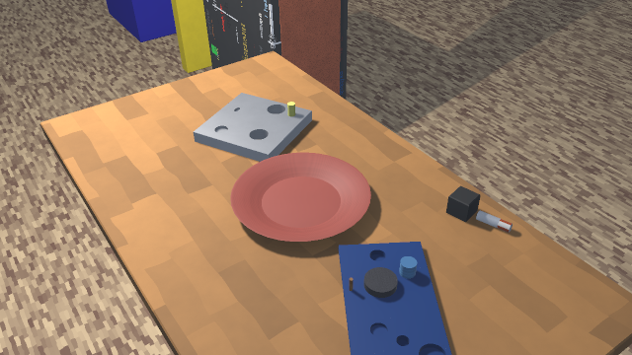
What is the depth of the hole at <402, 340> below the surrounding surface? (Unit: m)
0.009 m
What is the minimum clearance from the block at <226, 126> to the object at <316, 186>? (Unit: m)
0.009 m
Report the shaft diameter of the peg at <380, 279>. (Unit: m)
0.042 m
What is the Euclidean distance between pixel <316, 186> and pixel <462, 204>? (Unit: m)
0.226 m
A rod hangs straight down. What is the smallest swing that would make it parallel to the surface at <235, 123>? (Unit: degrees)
90°
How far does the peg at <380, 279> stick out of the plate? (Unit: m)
0.010 m
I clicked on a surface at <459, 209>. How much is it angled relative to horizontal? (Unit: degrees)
90°
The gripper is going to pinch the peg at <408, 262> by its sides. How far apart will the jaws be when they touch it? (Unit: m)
0.021 m
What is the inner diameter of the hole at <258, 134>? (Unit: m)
0.033 m
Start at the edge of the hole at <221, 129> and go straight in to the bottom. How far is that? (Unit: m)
0.006 m
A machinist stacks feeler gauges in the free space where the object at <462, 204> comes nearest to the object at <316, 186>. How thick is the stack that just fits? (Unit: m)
0.113 m
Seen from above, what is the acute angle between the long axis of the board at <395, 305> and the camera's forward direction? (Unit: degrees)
2°
